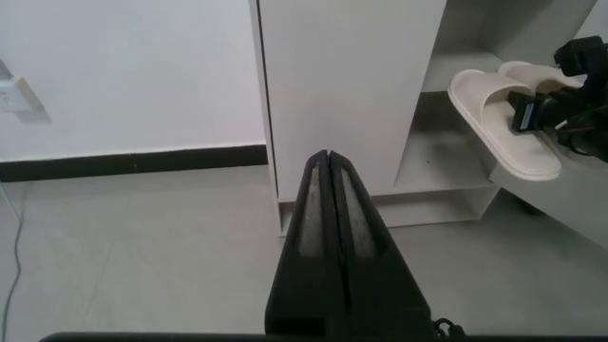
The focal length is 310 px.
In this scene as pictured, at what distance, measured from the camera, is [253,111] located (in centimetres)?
74.8

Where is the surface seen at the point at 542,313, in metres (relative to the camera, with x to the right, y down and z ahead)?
(0.485, 0.277, 0.606)

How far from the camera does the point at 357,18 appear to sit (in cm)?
38.5

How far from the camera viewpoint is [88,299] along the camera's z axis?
626 mm

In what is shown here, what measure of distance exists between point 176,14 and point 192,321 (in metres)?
0.595

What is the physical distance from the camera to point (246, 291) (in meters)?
0.634

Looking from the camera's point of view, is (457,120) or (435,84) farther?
(457,120)

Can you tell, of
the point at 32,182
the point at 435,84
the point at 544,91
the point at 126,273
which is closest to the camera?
the point at 544,91

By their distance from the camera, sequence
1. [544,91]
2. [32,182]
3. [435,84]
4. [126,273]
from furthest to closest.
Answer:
[32,182] > [126,273] > [435,84] > [544,91]

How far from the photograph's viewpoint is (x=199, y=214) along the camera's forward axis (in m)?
0.751

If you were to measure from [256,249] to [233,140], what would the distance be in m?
0.286

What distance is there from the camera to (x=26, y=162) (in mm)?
777

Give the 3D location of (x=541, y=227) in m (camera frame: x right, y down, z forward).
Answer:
(0.585, 0.127, 0.737)

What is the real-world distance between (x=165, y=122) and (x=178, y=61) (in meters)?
0.161

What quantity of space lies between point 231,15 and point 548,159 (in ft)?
1.891

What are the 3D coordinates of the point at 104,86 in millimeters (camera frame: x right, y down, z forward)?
(-430, -194, 675)

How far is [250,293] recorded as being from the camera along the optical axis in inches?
24.89

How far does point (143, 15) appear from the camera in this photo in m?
0.591

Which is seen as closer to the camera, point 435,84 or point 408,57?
point 408,57

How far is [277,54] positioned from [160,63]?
1.223ft

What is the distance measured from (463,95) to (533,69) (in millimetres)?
107

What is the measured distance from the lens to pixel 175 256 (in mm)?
684

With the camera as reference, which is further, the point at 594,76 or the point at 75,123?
the point at 75,123
